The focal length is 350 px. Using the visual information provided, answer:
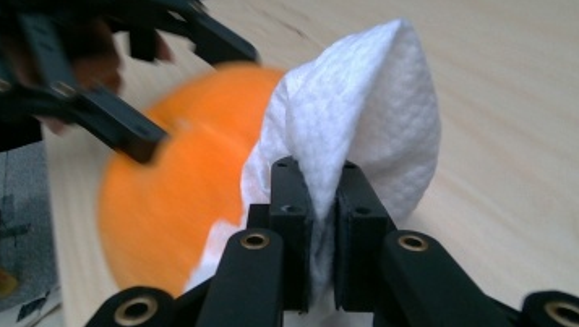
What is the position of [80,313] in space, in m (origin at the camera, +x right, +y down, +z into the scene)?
(-0.114, 0.081, 0.186)

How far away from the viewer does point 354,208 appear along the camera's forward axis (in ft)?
0.25

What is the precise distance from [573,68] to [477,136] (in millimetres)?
104

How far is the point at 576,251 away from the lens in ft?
0.56

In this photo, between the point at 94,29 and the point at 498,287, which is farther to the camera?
the point at 94,29

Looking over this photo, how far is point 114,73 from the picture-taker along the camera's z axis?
201 millimetres

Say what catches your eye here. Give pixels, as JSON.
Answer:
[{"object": "white wipe", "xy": [364, 117]}]

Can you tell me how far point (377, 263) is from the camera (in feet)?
0.24

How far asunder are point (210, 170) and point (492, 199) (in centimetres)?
16.1

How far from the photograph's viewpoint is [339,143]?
3.28 inches

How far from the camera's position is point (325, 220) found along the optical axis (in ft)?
0.28

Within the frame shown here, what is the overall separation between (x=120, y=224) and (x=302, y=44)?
26.5 cm

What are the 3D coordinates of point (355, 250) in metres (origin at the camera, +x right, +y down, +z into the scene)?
(0.014, 0.018, 0.076)

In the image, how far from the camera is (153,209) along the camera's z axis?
0.13 meters

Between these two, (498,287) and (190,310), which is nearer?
(190,310)

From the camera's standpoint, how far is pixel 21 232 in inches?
44.93

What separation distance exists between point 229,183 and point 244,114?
1.14 inches

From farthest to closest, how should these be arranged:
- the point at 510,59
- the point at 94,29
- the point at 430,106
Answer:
the point at 510,59
the point at 94,29
the point at 430,106
